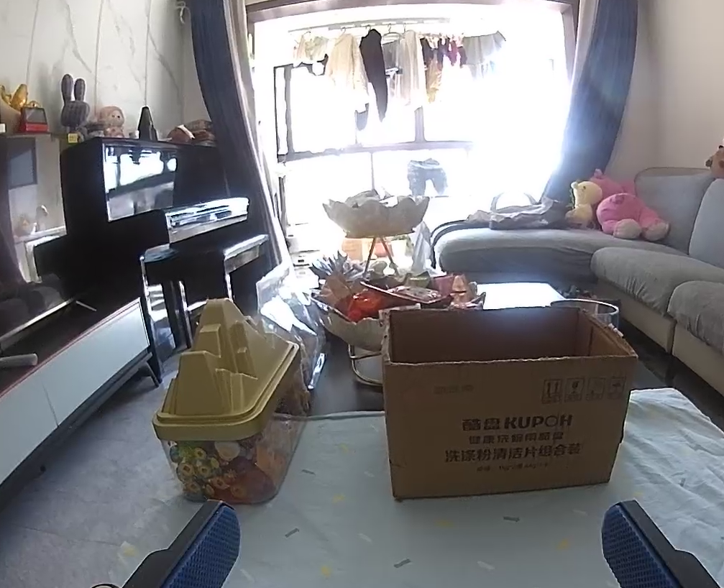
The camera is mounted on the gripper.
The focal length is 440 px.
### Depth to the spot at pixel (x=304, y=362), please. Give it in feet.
Approximately 2.3 ft

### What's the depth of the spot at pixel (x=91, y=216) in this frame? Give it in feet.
Approximately 5.3 ft

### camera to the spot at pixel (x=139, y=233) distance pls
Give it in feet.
Approximately 5.3 ft

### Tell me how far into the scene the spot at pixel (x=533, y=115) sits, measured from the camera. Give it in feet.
Approximately 11.2 ft

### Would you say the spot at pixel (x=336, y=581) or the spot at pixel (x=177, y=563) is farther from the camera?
The spot at pixel (x=336, y=581)

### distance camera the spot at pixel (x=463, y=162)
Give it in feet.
Approximately 13.9 ft

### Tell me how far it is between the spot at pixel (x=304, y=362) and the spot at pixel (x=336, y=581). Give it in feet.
Approximately 1.3 ft

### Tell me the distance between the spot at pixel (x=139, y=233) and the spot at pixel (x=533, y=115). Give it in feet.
Approximately 10.5 ft

